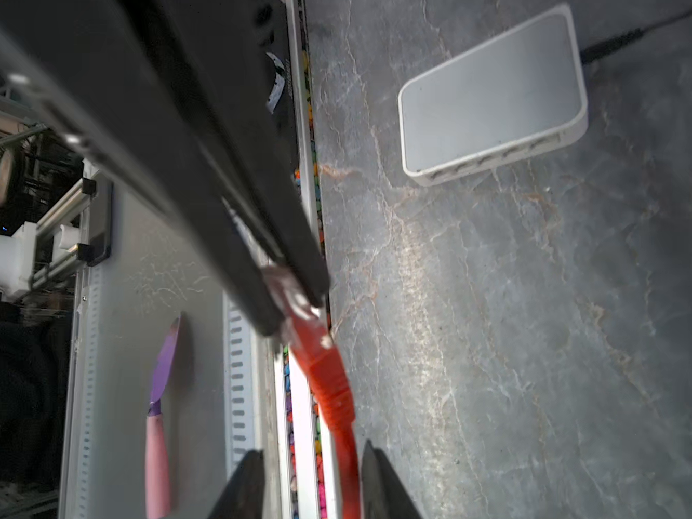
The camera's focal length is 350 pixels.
Sweeping the red plug farther from the white switch: fingers go on which side of the red plug, right or left, in the camera view?
Answer: right
From the camera's view, is it false that the white switch is to the right of the gripper?
Answer: no
If a cord tied at the lens exactly reached the red plug, would it be too short for the white switch?
Answer: yes
